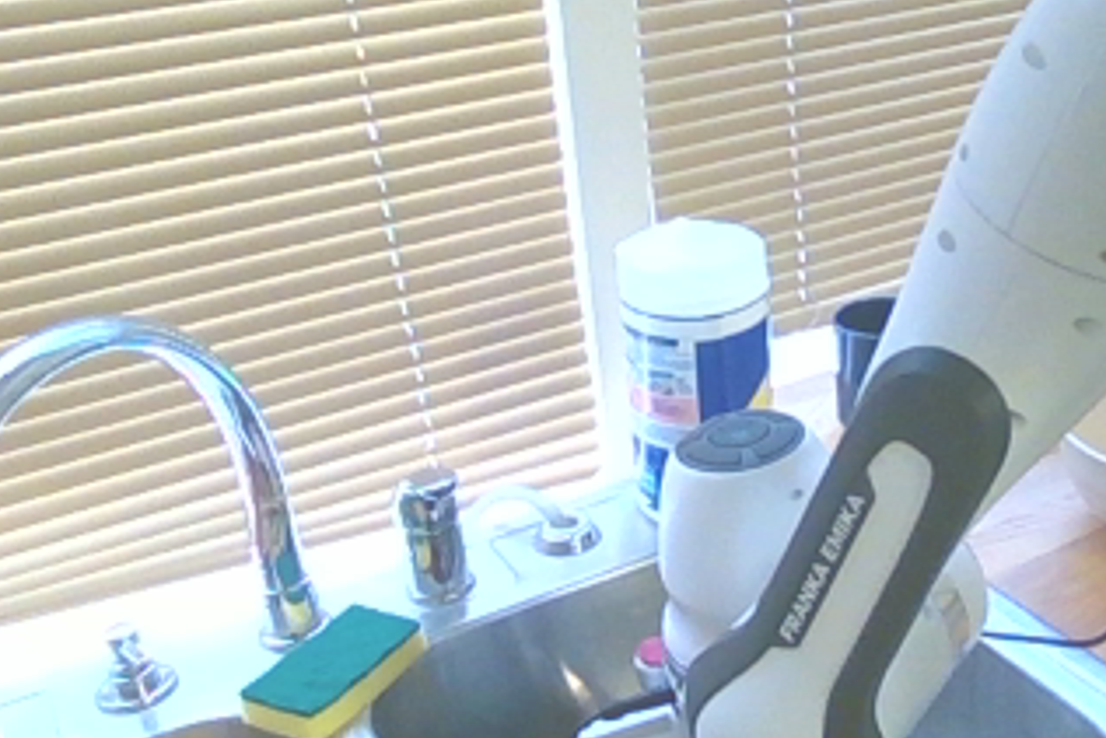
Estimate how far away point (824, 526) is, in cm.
56.9
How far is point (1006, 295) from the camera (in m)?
0.530
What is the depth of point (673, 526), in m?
0.712
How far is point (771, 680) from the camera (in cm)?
60.1
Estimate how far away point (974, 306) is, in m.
0.536
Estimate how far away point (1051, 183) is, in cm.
50.3
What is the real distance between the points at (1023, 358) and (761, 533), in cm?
21.4
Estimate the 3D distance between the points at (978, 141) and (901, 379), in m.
0.097
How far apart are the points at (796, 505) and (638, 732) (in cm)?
18.0
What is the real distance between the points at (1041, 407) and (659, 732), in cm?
34.6
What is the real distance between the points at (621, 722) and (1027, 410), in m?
0.349
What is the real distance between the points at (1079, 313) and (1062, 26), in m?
0.108
